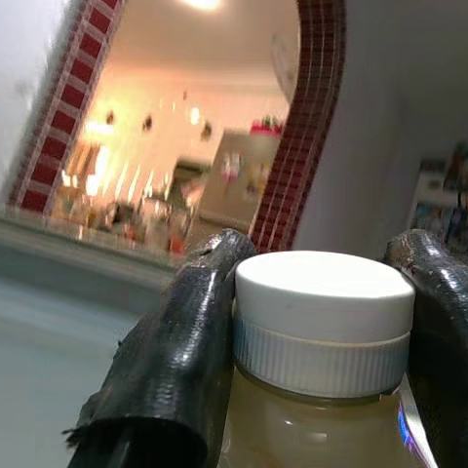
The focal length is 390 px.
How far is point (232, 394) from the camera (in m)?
0.07
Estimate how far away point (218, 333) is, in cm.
6.6
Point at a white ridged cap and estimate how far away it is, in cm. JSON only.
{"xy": [325, 319], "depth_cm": 6.4}
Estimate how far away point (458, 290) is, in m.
0.07
